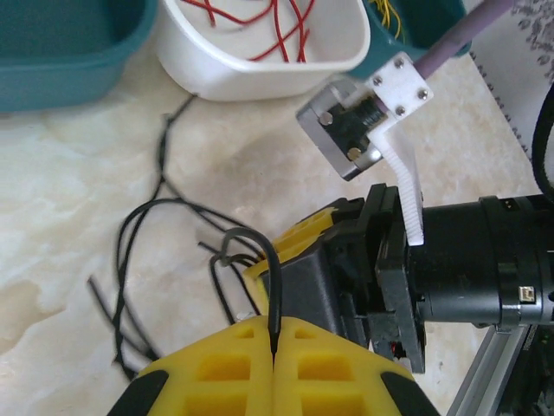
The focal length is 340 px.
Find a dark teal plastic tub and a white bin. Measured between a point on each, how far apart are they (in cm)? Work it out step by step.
Dark teal plastic tub: pixel (54, 58), depth ≈ 14.5 cm
White bin: pixel (204, 56), depth ≈ 19.1 cm
Offset across the image ≈ 5.9 cm
Depth offset = 19.1 - 14.5 = 4.6 cm
Total distance = √(offset across the image² + depth offset²) = √(5.9² + 4.6²) = 7.5 cm
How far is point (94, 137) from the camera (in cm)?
20.8
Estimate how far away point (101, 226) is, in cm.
19.8
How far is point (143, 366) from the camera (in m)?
0.193
